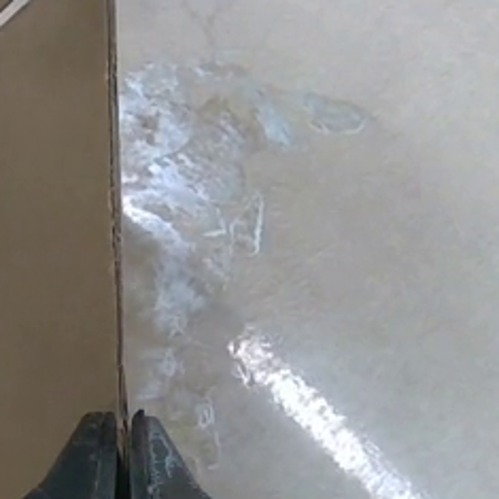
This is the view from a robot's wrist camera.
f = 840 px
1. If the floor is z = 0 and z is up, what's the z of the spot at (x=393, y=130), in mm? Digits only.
0
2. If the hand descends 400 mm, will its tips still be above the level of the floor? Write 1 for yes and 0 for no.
0
